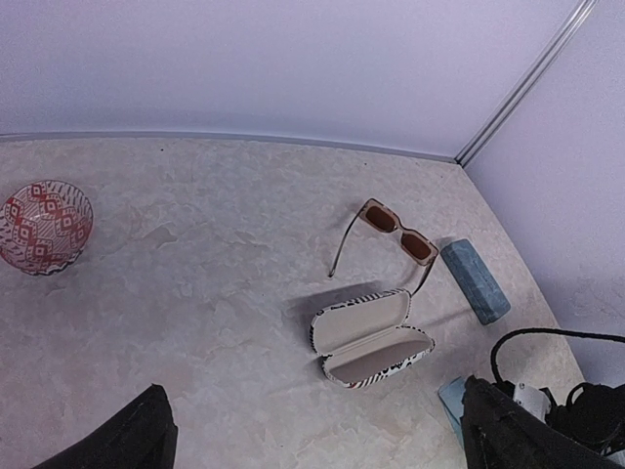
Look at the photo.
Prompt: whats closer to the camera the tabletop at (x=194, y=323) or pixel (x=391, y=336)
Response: the tabletop at (x=194, y=323)

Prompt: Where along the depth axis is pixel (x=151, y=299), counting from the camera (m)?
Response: 0.349 m

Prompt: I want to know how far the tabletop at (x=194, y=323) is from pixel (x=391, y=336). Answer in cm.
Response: 25.0 cm

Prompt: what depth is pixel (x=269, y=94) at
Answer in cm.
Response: 55.9 cm

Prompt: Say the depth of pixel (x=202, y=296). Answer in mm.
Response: 378 mm

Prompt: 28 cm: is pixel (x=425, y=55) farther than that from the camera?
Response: yes

